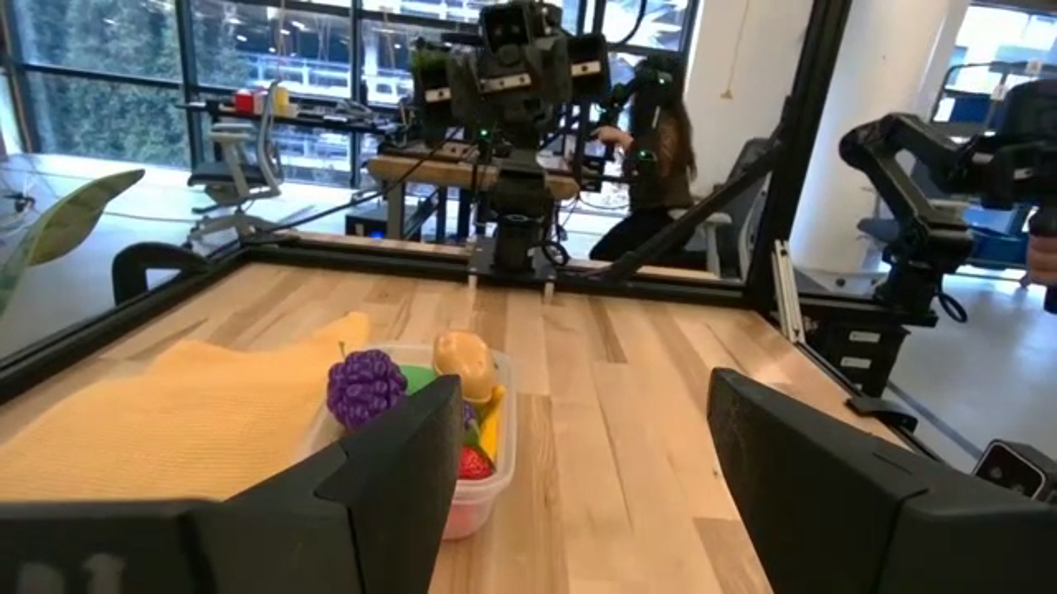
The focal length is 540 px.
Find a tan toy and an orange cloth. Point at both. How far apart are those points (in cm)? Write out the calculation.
Tan toy: at (459, 352), depth: about 37.1 cm
Orange cloth: at (189, 429), depth: about 33.9 cm
Gap in the image plane: about 17.6 cm
Depth gap = 37.1 - 33.9 = 3.2 cm
Straight-line distance = sqrt(gap in the image plane^2 + depth gap^2) = sqrt(17.6^2 + 3.2^2) = 17.9 cm
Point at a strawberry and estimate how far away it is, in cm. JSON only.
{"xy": [474, 464], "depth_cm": 30.1}
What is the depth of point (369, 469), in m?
0.066
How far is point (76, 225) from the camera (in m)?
0.148
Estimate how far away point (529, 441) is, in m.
0.419
